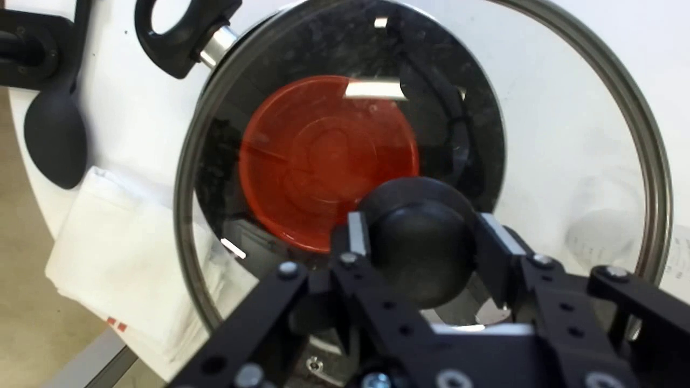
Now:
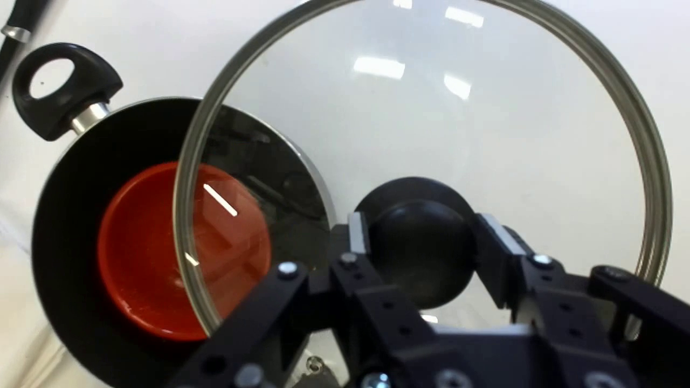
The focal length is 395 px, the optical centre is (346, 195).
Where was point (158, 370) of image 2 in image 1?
hidden
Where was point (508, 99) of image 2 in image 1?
out of view
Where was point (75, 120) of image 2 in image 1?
[203, 53]
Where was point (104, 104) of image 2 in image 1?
[227, 27]
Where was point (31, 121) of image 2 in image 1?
[160, 62]
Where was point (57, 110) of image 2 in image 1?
[184, 45]
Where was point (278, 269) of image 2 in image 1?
on the gripper
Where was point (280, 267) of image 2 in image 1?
on the gripper
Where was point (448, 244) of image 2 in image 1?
moved
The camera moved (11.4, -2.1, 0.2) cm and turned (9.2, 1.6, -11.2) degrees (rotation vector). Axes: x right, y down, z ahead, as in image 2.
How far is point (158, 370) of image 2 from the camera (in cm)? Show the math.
Match in image 1: hidden, so can't triangulate
Depth by eye ~ 34.6 cm
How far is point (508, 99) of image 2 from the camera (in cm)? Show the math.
Match in image 1: out of view, so can't triangulate
Depth by eye ~ 38.8 cm
